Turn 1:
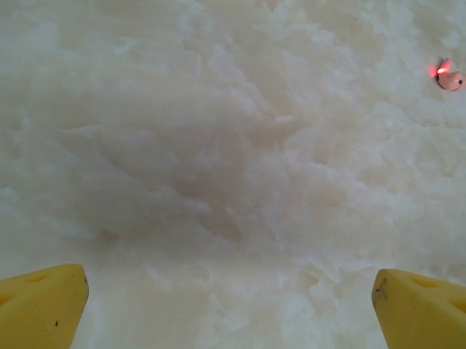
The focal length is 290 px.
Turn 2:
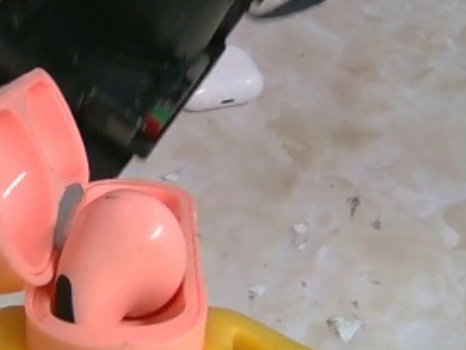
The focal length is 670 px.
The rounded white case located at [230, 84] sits 40.9 cm from the camera.
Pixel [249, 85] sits 41.4 cm from the camera.
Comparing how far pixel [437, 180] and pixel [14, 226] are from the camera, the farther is pixel [437, 180].
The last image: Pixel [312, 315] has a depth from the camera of 33.6 cm.
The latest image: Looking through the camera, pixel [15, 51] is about 19.1 cm away.
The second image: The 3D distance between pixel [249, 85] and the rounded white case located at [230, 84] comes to 1.2 cm.
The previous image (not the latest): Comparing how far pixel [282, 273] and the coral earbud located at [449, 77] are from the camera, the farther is the coral earbud located at [449, 77].
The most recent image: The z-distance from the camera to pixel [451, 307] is 35.8 cm.
